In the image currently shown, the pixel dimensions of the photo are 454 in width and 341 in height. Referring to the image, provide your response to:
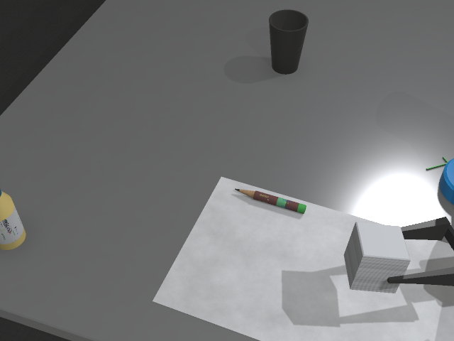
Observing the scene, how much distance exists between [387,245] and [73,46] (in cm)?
86.5

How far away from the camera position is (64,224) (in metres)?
0.918

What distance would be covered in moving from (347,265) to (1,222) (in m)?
0.495

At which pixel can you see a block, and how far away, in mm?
(375, 257), 628 mm

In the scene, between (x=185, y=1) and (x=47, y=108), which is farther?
(x=185, y=1)

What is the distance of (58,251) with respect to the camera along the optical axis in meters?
0.884

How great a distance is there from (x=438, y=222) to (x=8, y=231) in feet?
1.965

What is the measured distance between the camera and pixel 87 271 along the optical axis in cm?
85.9

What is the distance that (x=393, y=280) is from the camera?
2.101ft

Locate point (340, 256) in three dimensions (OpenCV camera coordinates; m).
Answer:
(0.171, 0.129, 0.875)

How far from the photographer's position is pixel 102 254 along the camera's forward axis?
87.9cm

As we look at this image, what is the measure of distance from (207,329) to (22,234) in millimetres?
324

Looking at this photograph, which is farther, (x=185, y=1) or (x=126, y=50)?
(x=185, y=1)

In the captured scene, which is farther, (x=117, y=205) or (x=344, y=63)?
(x=344, y=63)

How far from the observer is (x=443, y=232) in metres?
0.713

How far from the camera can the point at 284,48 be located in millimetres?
1128

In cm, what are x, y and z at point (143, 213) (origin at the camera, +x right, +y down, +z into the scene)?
(-13.4, 6.9, 93.4)

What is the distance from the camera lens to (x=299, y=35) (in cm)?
110.8
